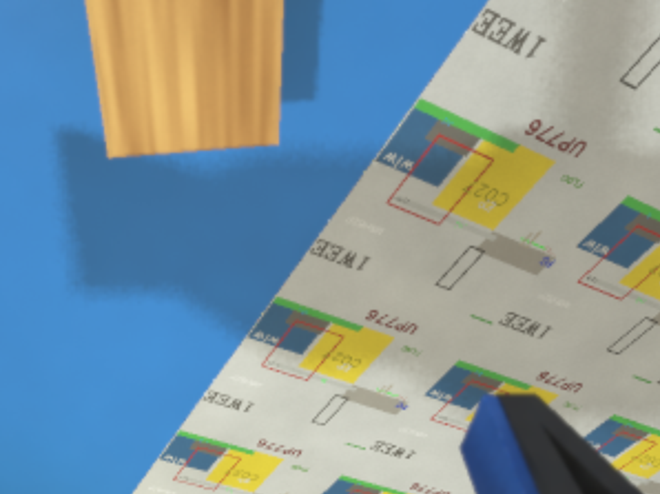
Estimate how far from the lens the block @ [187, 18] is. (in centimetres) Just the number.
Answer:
12.9
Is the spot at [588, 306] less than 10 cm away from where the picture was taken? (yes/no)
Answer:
no
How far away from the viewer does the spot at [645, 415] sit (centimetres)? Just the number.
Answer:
28.4
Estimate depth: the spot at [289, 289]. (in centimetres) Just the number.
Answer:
22.0
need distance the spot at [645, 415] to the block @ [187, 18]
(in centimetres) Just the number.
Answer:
22.6
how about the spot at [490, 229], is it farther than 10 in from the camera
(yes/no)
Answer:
no
